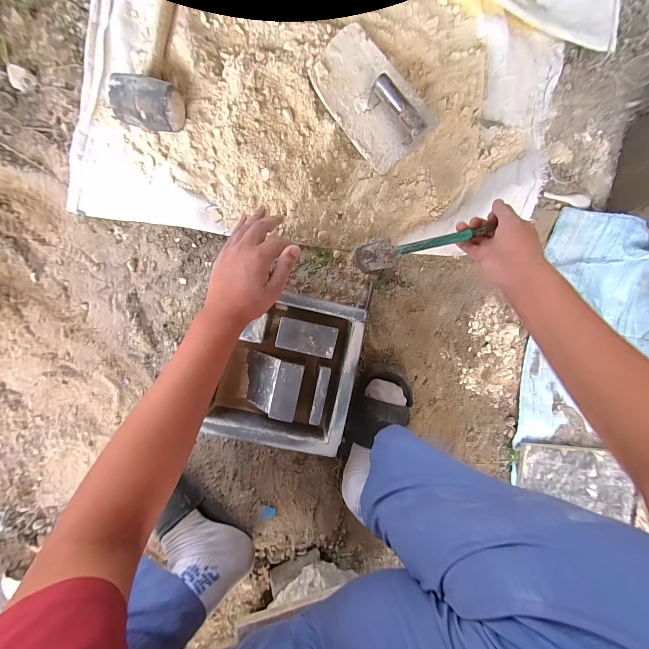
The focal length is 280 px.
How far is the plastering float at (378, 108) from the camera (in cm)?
48.2
